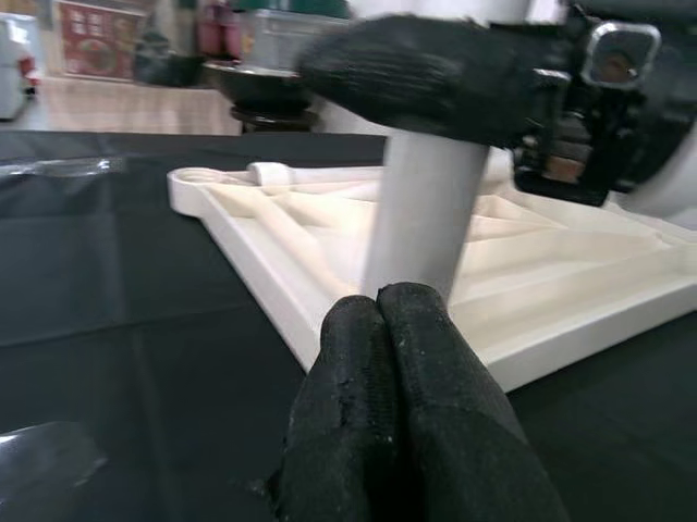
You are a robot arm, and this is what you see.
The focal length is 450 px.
Distance of the surface at column 124, row 464 from the lens?
173 mm

What distance is the surface at column 665, row 353 from the camera at?
289 mm

camera to the surface at column 134, row 447 longer than camera to the surface at column 46, row 115?
no

Camera-to-surface at column 330, row 193 range?
404 mm

Find the depth of the surface at column 271, row 339.
257 mm

What's the straight distance from the surface at column 134, row 447 over to the surface at column 141, row 172?
374 mm

What's the distance from my viewpoint to the surface at column 141, row 172?
480 mm

